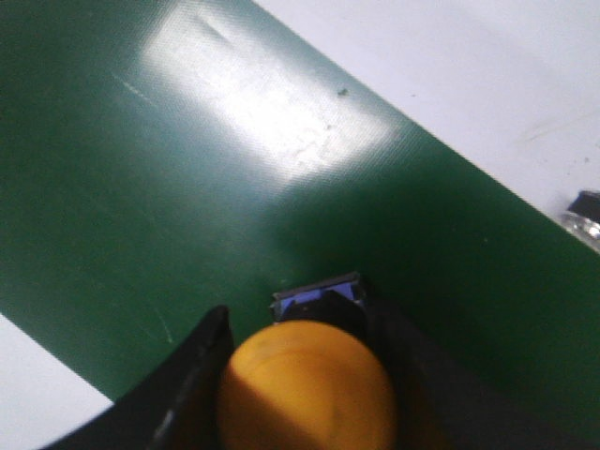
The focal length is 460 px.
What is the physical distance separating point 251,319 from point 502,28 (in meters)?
0.19

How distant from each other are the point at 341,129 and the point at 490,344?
92 millimetres

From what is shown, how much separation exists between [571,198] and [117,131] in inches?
8.26

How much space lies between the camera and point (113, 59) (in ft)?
0.56

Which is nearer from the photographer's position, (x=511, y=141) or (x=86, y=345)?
(x=86, y=345)

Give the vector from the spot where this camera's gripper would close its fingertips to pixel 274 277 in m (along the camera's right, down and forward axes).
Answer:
(-0.011, -0.009, 0.052)

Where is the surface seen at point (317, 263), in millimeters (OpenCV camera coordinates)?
(7, 18, 167)

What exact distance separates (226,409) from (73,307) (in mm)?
111

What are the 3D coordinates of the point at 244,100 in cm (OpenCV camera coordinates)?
(-1.9, -4.1, 16.7)

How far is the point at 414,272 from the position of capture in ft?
0.54

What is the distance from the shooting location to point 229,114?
0.17 metres

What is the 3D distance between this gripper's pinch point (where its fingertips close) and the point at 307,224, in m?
0.06

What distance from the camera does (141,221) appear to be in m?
0.17

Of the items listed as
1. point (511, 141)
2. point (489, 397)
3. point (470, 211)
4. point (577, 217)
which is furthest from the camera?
point (511, 141)

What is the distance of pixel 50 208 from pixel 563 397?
197mm

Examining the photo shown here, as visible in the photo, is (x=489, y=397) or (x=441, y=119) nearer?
(x=489, y=397)

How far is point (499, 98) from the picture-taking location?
0.23 m

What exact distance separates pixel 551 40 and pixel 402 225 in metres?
0.14

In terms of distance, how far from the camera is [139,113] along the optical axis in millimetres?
171

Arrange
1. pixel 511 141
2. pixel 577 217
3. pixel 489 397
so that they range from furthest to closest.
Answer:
pixel 511 141, pixel 577 217, pixel 489 397

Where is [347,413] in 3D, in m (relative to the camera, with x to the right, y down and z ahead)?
(0.009, 0.035, 0.082)

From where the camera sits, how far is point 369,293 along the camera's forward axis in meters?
0.16

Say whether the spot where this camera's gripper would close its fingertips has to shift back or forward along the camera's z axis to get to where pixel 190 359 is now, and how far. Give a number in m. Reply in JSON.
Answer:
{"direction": "back", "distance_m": 0.030}

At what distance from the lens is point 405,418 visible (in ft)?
0.29

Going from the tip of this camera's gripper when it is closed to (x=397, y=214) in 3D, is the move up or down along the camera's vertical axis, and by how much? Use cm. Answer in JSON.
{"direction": "up", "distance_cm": 3.2}

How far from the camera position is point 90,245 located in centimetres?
17.3
